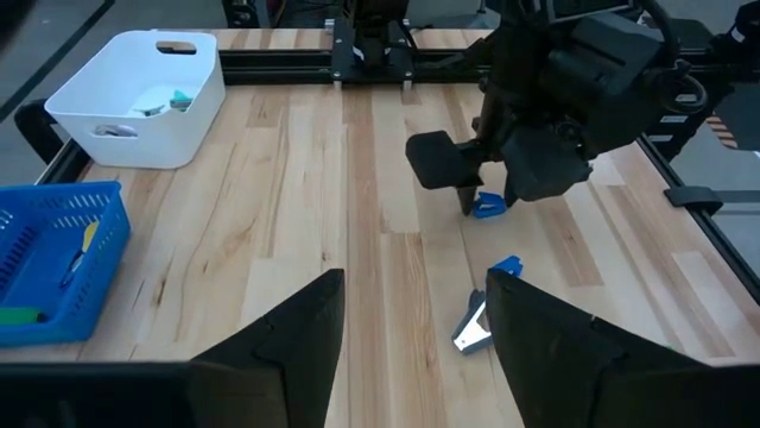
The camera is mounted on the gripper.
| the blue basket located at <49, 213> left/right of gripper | left |
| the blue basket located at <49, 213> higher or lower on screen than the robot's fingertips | higher |
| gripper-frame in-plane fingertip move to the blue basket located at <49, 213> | left by 34.8 centimetres, then down by 7.2 centimetres |
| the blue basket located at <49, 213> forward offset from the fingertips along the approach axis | 26.5 centimetres |
